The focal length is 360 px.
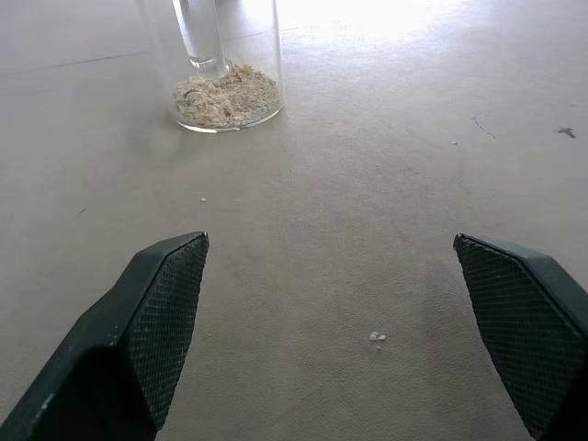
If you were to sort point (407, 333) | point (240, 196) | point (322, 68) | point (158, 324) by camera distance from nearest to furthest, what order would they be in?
point (158, 324) < point (407, 333) < point (240, 196) < point (322, 68)

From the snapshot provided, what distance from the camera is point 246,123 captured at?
0.614 feet

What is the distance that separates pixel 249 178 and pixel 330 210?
0.133ft

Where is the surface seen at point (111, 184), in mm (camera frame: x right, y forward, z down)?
(-82, 164, -16)

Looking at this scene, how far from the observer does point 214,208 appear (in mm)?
148

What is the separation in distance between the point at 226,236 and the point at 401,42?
0.19 m

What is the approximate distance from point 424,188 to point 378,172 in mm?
20

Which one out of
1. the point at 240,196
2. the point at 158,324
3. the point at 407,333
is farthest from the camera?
the point at 240,196

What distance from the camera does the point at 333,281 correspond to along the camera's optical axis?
0.12 metres

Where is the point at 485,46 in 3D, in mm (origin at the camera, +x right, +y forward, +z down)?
(121, 237, -110)

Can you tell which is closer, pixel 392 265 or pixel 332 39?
pixel 392 265

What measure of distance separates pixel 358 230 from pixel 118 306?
8.9 cm

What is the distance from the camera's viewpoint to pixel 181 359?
80 millimetres

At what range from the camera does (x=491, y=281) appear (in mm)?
84

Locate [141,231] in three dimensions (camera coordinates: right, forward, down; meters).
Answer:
(-0.059, 0.142, 0.004)

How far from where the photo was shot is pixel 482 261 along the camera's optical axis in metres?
0.09

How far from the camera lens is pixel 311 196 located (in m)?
0.15

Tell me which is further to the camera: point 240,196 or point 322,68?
point 322,68

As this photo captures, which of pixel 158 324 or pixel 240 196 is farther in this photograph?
pixel 240 196

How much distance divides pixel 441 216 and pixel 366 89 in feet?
0.34

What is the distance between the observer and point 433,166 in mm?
156

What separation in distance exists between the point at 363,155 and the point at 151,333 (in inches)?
4.87

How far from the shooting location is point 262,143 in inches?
7.03
